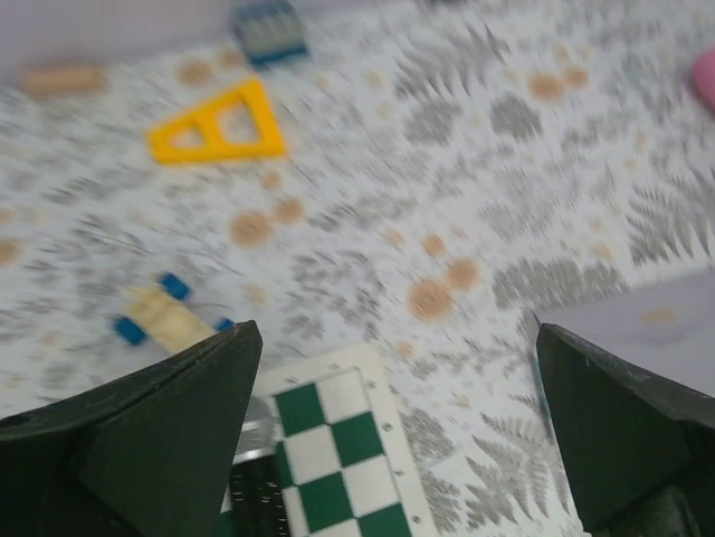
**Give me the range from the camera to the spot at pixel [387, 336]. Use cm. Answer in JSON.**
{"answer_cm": 42.3}

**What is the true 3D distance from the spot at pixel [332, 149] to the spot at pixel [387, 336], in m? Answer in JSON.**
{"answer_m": 0.203}

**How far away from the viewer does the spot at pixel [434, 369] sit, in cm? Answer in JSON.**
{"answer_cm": 41.1}

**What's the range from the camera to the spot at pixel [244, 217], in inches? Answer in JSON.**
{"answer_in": 18.5}

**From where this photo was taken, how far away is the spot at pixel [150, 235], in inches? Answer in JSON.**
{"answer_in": 18.4}

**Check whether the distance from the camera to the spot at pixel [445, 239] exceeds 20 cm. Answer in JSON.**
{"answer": true}

